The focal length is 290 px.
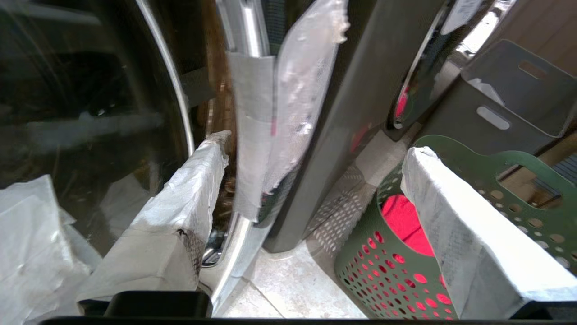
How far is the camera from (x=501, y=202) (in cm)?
52.9

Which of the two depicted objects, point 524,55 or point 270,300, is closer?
point 270,300

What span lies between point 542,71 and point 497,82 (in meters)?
0.109

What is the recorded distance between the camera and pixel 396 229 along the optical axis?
578 mm

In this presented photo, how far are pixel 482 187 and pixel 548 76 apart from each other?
0.575m

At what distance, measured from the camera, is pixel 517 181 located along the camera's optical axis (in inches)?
31.03

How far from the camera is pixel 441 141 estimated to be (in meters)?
0.543

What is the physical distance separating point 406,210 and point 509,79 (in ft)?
2.070

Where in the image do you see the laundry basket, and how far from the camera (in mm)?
[388, 275], 462 mm

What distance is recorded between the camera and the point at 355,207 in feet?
2.589

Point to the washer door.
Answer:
[89, 113]

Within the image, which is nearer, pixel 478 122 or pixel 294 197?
pixel 294 197

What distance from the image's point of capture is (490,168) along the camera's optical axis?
0.514 m

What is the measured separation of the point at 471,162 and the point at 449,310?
269mm

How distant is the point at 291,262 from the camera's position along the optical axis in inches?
26.14

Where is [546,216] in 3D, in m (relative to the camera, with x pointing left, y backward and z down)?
(-0.436, -0.493, 0.084)

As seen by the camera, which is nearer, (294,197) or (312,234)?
(294,197)

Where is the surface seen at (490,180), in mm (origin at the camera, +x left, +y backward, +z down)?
(-362, -523, 25)

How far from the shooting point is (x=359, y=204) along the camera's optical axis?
0.800 m
